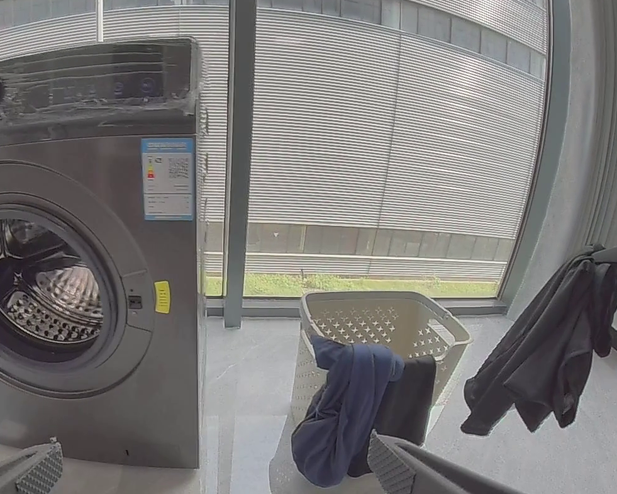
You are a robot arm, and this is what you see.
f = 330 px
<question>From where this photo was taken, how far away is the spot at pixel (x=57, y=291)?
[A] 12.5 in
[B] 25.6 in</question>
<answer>B</answer>
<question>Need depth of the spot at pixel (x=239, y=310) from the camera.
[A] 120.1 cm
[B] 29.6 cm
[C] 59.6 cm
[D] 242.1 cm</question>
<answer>A</answer>
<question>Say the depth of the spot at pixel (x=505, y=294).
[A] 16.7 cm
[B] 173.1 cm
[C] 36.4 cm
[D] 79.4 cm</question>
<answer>B</answer>
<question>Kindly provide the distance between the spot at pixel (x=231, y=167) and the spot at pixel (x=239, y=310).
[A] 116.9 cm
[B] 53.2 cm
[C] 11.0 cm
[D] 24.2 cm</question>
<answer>B</answer>
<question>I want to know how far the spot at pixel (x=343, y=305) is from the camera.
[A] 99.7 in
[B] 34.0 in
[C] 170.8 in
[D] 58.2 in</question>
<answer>B</answer>
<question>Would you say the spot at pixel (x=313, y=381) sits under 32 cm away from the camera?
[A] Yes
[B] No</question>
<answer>B</answer>
